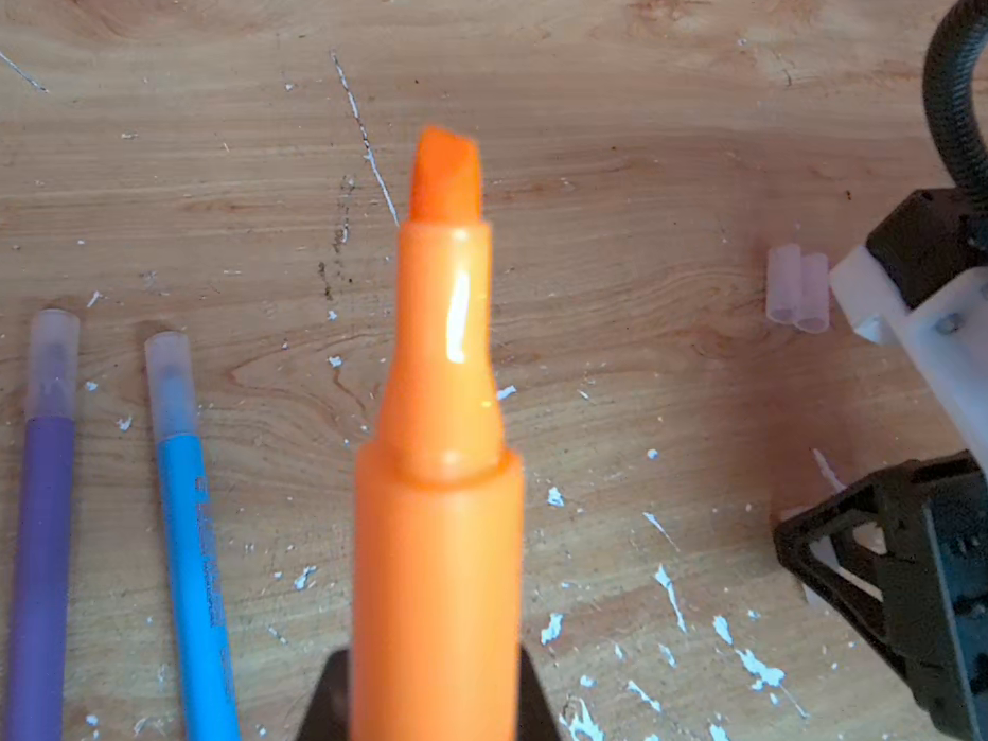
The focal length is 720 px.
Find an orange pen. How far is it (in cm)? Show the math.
Pixel: (440, 470)
Endpoints: (355, 532), (521, 537)
Size in the image = √((521 - 355)² + (537 - 532)²) = 166 px
True size ≈ 1.4 cm
Distance from the camera = focal length · true size / size in the image = 720 · 1.4 / 166 = 6.1 cm
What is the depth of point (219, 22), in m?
0.338
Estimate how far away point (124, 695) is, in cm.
22.3
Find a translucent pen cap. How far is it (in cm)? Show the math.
Pixel: (51, 346)
Endpoints: (49, 417), (56, 310)
Size in the image = √((56 - 49)² + (417 - 310)²) = 107 px
True size ≈ 3.6 cm
Distance from the camera = focal length · true size / size in the image = 720 · 3.6 / 107 = 24.2 cm
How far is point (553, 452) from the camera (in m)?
0.294
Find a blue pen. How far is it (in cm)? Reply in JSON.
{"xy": [172, 381], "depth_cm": 25.5}
